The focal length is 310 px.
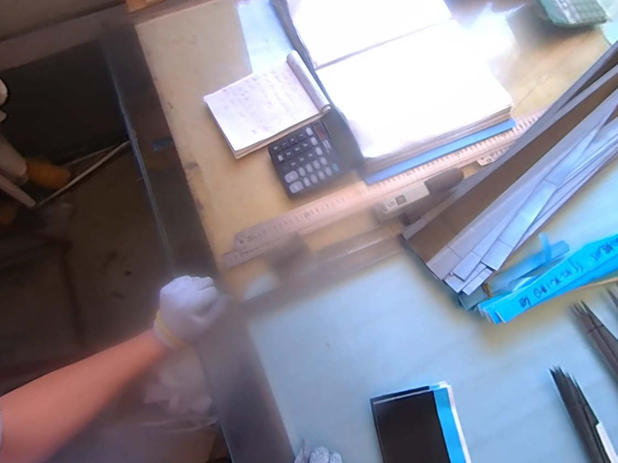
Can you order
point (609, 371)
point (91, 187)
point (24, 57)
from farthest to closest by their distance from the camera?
1. point (91, 187)
2. point (24, 57)
3. point (609, 371)

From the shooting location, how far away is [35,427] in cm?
35.4

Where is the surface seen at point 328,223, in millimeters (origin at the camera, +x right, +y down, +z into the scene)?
(36, -14, 552)

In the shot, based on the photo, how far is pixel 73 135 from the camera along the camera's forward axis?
1.337 meters

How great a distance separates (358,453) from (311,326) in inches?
7.66

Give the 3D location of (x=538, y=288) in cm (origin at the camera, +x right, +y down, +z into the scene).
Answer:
(36.3, 9.0, 49.3)

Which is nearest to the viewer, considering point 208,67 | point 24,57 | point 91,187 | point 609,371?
point 609,371

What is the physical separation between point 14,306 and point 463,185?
1.721 m

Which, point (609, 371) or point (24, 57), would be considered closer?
point (609, 371)

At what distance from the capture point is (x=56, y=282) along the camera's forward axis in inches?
53.37

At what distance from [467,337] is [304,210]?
0.342 metres

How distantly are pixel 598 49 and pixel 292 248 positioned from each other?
75.8 cm

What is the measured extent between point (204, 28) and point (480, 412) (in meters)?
0.886

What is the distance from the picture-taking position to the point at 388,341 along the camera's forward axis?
513 mm

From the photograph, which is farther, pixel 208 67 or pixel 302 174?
pixel 208 67

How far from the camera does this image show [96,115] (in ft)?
4.339

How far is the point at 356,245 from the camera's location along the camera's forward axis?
0.530m

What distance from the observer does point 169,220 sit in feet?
4.616

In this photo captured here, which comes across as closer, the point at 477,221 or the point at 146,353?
the point at 146,353

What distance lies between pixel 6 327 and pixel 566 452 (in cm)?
181.5

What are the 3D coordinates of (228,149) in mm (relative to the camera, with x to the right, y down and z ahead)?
(-153, -156, 592)

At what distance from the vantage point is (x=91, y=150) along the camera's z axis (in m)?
1.475

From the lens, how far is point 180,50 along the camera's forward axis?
0.653m
